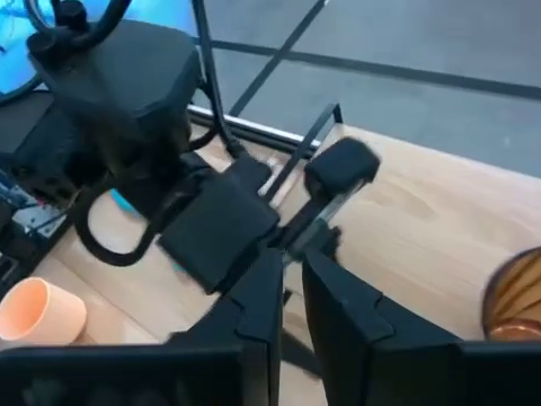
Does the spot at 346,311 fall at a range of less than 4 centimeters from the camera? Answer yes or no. No.
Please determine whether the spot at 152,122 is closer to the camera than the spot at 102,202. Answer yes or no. Yes.
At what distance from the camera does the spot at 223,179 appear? 16 centimeters.
